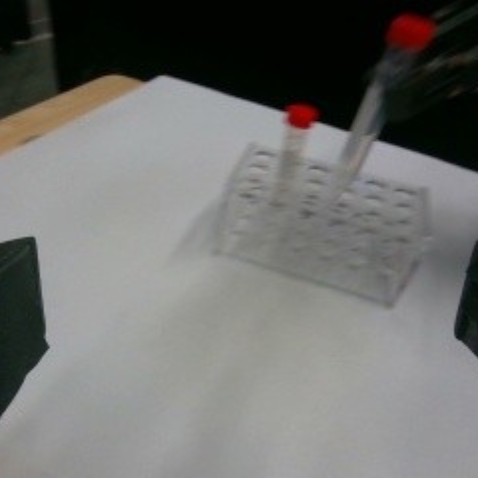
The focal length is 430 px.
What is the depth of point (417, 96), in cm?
24.5
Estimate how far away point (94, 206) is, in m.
0.414
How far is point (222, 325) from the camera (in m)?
0.319
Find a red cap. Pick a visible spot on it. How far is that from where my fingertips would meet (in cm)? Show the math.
Where the fingertips would meet: pixel (246, 268), depth ≈ 11.4 cm
Red cap: pixel (413, 26), depth ≈ 22.7 cm
Forward = object depth - fingertip depth = 22.7 - 11.4 = 11.3 cm
Right of the fingertips ≈ 9.8 cm
Down from the fingertips ≈ -12.0 cm
Distance = sqrt(forward^2 + right^2 + down^2) = sqrt(11.3^2 + 9.8^2 + (-12.0)^2) = 19.2 cm
